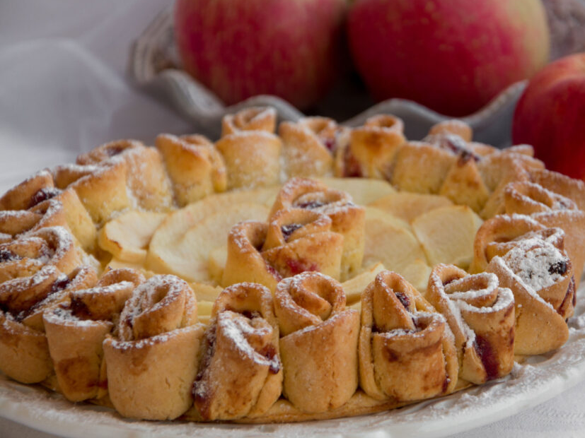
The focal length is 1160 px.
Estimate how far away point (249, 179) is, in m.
0.52
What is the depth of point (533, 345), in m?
0.40
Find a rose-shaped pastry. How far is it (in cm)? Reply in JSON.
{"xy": [154, 351], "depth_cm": 36.5}
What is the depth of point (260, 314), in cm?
38.6
